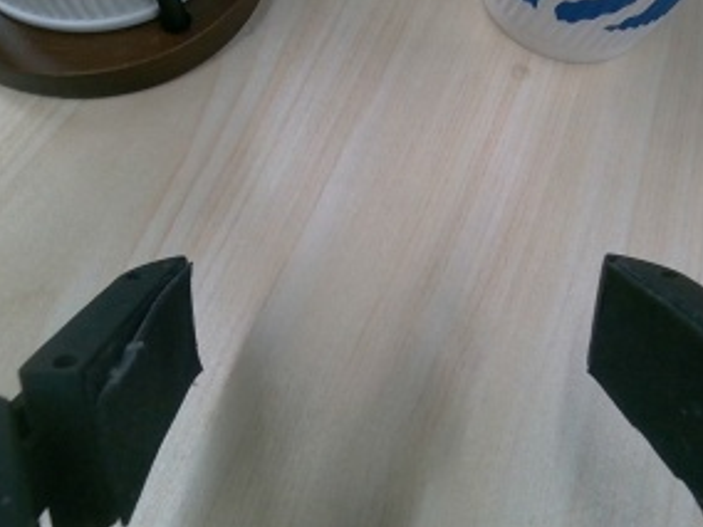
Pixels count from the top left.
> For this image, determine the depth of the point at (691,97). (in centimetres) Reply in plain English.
The depth is 16.7 cm.
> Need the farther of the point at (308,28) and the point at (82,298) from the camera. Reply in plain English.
The point at (308,28) is the more distant one.
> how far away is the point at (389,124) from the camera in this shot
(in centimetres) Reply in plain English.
Its depth is about 15.5 cm.
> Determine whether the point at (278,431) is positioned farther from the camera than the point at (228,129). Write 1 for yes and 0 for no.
0
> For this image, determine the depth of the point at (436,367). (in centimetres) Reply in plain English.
Its depth is about 13.0 cm.
